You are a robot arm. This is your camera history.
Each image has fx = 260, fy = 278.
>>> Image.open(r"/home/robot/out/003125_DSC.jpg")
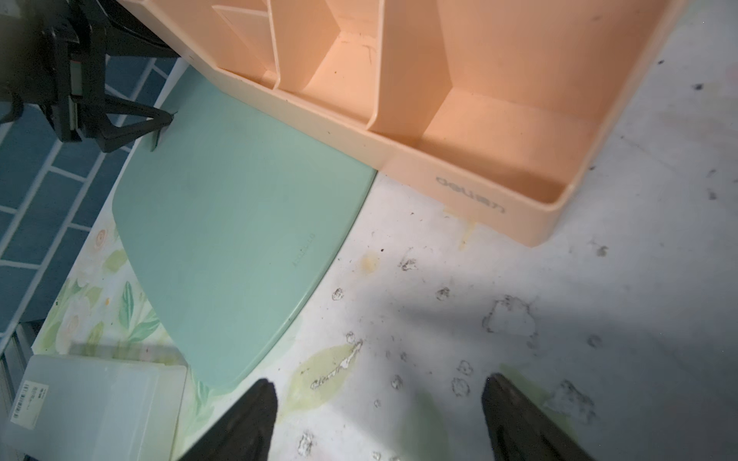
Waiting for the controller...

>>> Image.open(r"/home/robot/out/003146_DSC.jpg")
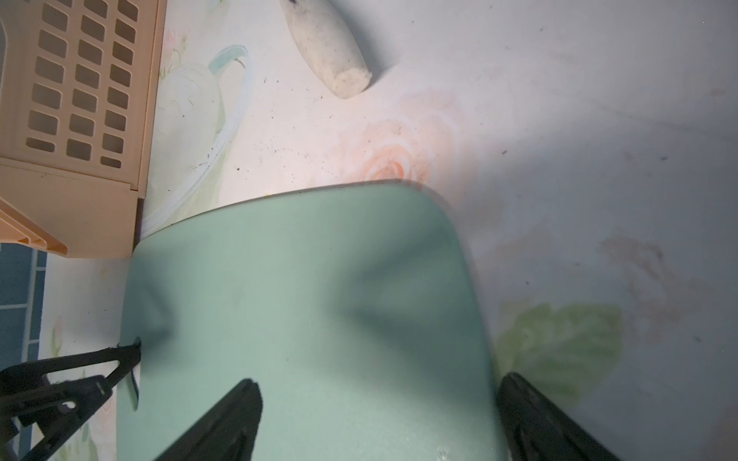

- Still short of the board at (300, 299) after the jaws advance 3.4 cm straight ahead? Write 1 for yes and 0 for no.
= 1
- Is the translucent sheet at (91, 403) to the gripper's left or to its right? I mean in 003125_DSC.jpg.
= left
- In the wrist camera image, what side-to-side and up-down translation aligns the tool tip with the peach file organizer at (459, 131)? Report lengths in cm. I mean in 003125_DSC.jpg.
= right by 5 / up by 7
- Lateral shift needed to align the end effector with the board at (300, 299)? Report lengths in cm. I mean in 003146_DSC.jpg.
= left by 4
